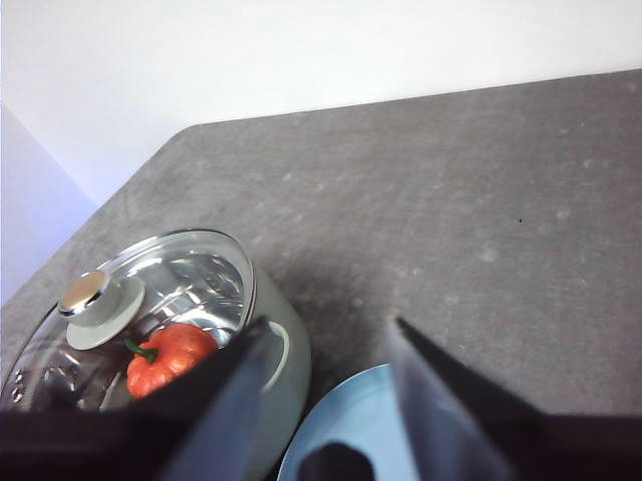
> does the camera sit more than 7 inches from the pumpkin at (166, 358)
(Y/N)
Y
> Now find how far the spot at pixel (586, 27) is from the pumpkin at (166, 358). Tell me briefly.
As the crow flies, the pumpkin at (166, 358) to the spot at pixel (586, 27) is 631 millimeters.
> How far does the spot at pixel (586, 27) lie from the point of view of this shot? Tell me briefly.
Seen from the camera, the spot at pixel (586, 27) lies at a depth of 582 millimeters.
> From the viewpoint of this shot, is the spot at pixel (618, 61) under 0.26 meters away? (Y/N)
N
